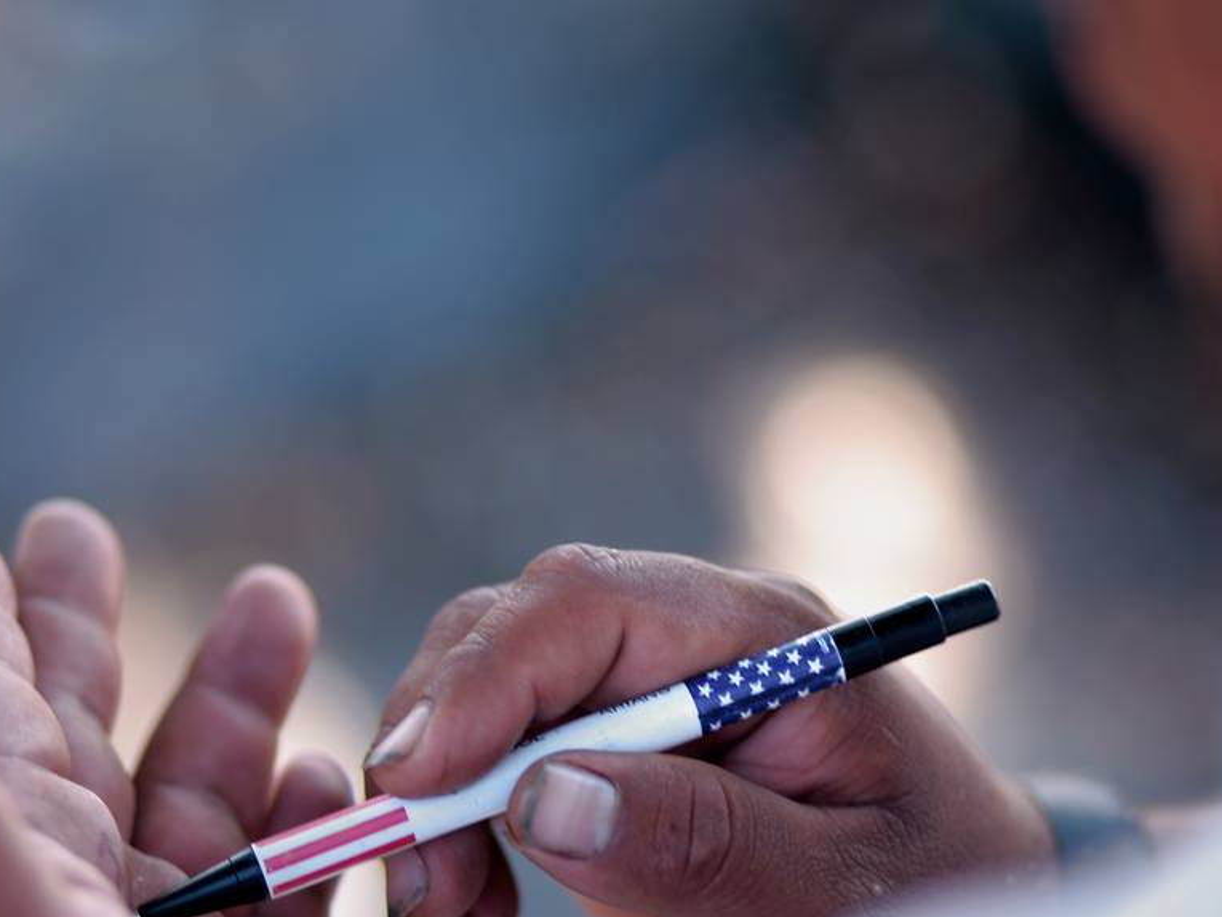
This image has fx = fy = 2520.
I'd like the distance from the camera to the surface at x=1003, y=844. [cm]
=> From the viewpoint of this photo, the surface at x=1003, y=844 is 41.0 cm away.
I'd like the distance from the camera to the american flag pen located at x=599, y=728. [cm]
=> From the viewpoint of this photo, the american flag pen located at x=599, y=728 is 37.7 cm away.
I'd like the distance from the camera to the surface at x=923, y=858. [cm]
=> From the viewpoint of this photo, the surface at x=923, y=858 is 39.7 cm away.
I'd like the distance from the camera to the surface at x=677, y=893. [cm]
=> From the viewpoint of this photo, the surface at x=677, y=893 is 37.7 cm away.
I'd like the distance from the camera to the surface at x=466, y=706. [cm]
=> From the viewpoint of this photo, the surface at x=466, y=706 is 36.7 cm away.
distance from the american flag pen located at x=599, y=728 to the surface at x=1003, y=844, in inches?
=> The real-world distance between the american flag pen located at x=599, y=728 and the surface at x=1003, y=844 is approximately 3.0 in.
